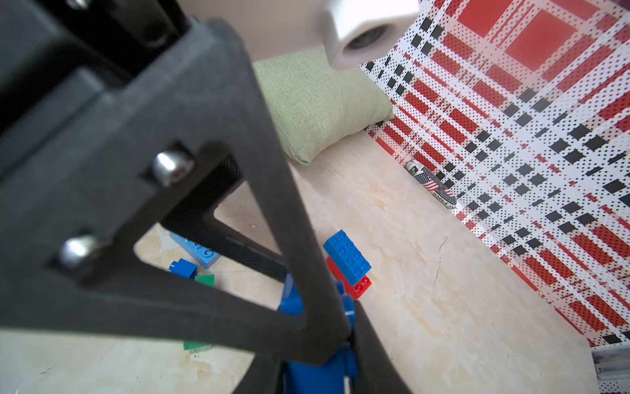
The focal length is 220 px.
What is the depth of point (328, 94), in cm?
39.9
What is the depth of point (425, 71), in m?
0.546
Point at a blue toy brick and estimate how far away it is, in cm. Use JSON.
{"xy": [346, 256], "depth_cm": 30.2}
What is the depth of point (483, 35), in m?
0.453
